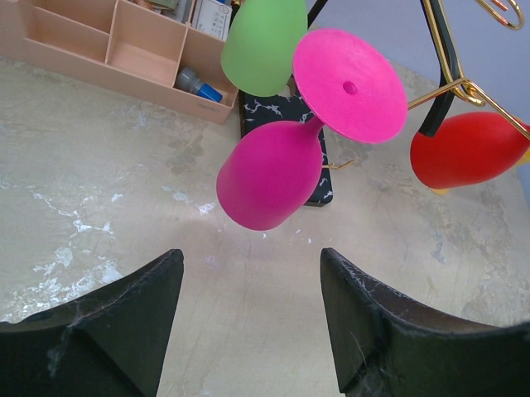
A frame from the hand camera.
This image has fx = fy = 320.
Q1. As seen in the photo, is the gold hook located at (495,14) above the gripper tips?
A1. yes

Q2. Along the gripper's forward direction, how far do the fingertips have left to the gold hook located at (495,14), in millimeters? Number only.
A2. 247

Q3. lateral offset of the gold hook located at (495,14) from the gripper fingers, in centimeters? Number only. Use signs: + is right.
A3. 22.2

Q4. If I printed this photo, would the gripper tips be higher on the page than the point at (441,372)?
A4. yes

